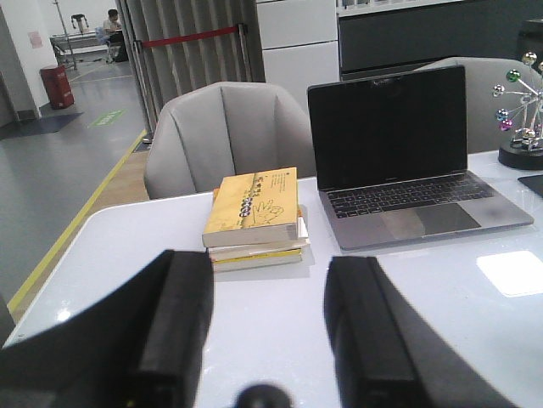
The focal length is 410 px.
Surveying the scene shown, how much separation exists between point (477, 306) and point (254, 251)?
12.01 inches

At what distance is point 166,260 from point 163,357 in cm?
3.4

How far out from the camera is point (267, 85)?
117.9 centimetres

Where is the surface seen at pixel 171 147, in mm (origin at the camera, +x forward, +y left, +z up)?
(1090, 263, 99)

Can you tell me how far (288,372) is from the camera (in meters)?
0.456

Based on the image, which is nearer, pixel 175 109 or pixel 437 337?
pixel 437 337

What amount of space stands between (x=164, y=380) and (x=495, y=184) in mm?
834

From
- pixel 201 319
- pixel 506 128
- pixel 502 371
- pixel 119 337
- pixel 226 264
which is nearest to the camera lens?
pixel 119 337

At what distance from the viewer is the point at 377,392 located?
0.230 feet

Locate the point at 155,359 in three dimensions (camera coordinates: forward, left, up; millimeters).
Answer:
(78, 22, -32)

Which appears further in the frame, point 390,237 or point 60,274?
point 60,274

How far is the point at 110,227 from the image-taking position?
2.697 ft

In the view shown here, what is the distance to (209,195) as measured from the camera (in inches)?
35.13

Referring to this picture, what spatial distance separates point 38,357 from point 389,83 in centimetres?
79.0

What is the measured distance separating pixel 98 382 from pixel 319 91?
2.459ft

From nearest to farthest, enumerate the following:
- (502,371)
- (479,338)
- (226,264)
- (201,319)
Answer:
(201,319), (502,371), (479,338), (226,264)

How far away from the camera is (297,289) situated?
1.906 ft

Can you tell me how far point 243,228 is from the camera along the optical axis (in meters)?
0.622

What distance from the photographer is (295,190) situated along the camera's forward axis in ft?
2.317

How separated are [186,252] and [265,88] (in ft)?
3.556

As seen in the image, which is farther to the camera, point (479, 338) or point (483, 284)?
point (483, 284)

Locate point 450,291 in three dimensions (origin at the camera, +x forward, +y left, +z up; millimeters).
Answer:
(538, -228, -137)

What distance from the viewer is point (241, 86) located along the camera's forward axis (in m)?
1.168
